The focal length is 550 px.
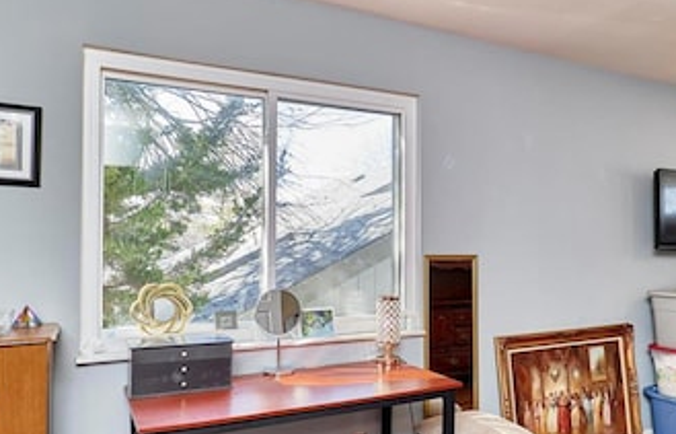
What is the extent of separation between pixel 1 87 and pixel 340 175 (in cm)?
143

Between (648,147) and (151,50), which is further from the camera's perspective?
(648,147)

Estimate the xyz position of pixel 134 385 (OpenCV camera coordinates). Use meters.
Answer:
(-0.75, 0.64, 2.17)

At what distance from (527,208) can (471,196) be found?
43cm

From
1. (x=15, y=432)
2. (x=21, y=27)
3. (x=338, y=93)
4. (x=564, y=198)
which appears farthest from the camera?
(x=564, y=198)

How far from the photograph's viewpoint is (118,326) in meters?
2.44

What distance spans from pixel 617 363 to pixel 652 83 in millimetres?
2013

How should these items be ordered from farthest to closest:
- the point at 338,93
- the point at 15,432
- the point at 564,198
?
the point at 564,198 > the point at 338,93 > the point at 15,432

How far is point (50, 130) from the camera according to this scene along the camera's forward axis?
2.34 metres

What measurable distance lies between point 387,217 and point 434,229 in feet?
0.90

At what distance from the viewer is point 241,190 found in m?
2.67

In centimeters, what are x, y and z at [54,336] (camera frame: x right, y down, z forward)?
(-96, 42, 203)

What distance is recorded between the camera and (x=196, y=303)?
2.57 m

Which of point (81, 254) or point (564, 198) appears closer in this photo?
point (81, 254)

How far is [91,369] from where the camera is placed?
92.0 inches

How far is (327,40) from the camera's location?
2.80 metres

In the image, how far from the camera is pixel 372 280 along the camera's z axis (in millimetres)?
2919

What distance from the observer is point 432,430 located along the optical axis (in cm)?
261

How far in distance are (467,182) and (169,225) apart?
1.59 meters

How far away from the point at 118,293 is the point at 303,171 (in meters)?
0.99

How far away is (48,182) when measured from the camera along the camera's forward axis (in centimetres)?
233

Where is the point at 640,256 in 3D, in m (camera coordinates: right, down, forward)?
(2.16, 0.28, 3.69)
